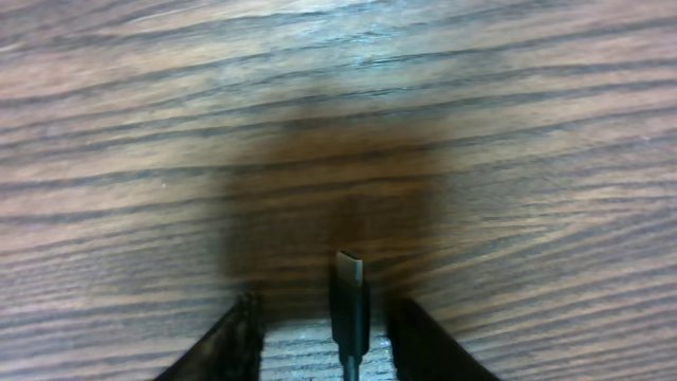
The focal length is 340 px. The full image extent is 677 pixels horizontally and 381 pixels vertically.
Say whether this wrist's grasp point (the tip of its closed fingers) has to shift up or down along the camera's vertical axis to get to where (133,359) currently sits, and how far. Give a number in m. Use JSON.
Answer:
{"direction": "down", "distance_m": 0.017}

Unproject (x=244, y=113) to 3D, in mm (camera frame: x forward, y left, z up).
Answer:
(90, 24, 20)

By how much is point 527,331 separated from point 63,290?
136 millimetres

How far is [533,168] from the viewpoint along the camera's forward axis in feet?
0.297

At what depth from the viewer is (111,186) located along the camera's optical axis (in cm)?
9.4

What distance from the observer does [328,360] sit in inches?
4.01

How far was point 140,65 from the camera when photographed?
0.289 feet

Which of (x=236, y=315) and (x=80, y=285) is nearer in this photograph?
(x=236, y=315)

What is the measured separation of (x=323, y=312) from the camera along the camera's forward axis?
0.325 ft

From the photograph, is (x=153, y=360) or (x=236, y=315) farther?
(x=153, y=360)

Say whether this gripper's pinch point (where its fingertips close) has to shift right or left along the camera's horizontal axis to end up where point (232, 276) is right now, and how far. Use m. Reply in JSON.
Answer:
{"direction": "left", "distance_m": 0.029}

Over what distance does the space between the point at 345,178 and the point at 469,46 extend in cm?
4.6

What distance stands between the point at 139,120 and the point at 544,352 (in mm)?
132

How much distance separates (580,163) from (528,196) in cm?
1.6

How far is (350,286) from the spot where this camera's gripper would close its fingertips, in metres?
0.010

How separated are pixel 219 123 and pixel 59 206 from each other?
2.06 inches

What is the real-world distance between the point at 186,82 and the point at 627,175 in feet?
0.389

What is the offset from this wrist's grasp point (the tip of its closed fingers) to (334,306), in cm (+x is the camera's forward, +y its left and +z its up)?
(0.2, 0.0, 0.2)

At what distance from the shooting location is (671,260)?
94mm

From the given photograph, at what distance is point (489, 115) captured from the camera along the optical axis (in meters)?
0.088

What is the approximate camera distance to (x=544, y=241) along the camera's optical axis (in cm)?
9.4

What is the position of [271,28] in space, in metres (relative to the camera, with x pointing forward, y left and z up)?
(0.086, 0.016, 0.040)

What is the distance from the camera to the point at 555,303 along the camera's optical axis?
0.097 metres

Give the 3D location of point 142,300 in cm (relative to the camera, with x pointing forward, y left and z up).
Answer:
(10.0, 5.7, -3.3)
